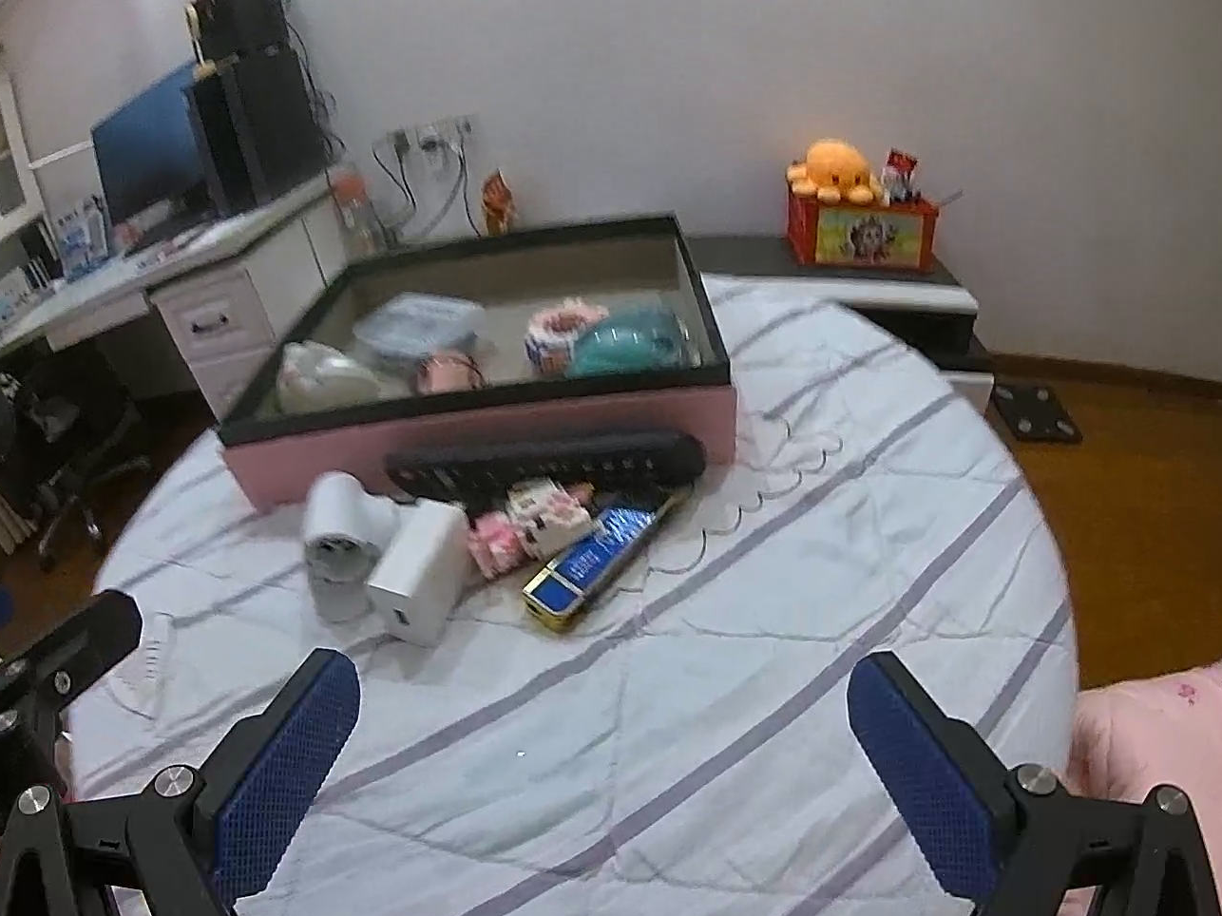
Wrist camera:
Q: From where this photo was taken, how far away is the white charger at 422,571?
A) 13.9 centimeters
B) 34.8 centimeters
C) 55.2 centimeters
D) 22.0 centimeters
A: D
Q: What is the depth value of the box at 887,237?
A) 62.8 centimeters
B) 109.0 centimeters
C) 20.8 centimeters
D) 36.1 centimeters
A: B
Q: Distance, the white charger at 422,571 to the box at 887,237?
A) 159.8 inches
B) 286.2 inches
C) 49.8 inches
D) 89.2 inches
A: C
